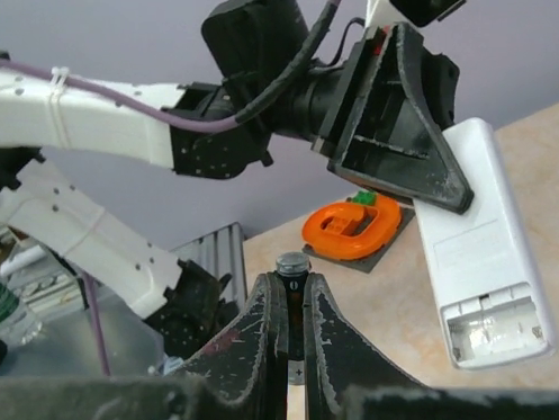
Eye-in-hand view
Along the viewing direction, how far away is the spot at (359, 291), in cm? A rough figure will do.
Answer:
about 64 cm
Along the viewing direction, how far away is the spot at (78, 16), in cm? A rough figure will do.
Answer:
about 69 cm
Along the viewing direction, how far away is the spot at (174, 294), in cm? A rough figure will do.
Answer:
about 54 cm
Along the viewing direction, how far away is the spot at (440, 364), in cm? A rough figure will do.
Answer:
about 51 cm
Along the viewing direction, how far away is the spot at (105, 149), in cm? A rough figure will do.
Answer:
about 42 cm
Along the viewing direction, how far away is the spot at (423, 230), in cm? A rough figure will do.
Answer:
about 27 cm
